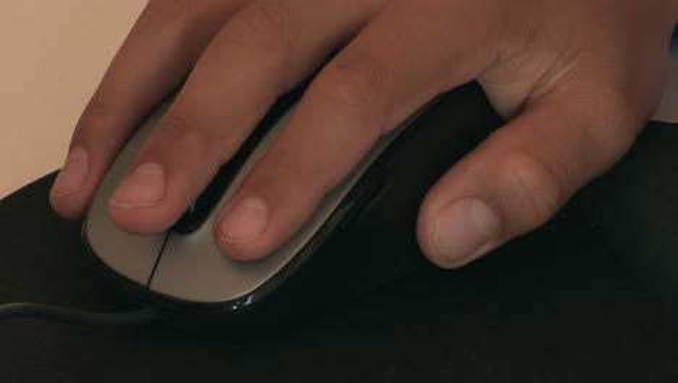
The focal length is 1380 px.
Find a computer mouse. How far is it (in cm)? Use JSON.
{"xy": [315, 253], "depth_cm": 32.8}
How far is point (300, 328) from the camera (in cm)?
33.5
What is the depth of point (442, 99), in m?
0.35
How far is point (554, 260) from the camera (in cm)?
34.8
